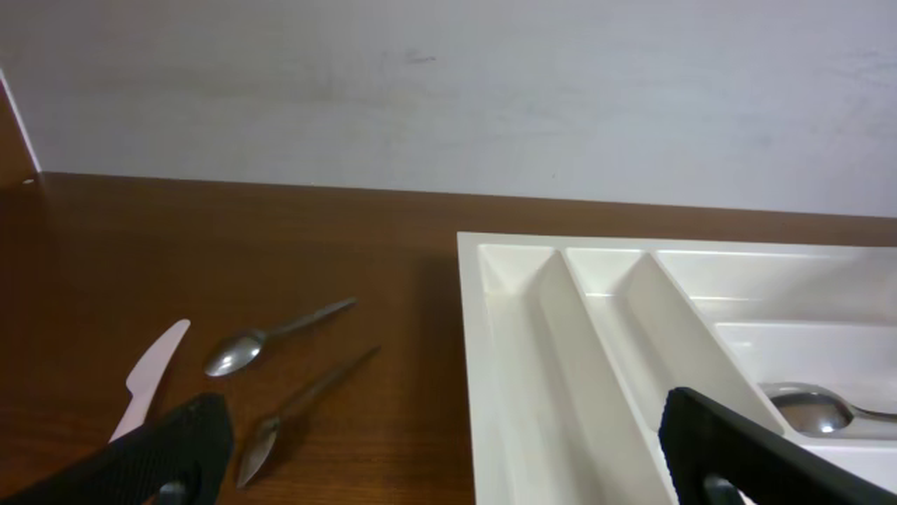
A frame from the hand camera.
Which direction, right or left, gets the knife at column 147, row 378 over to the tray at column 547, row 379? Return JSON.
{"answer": "right"}
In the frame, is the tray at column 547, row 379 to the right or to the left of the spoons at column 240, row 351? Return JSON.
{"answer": "right"}
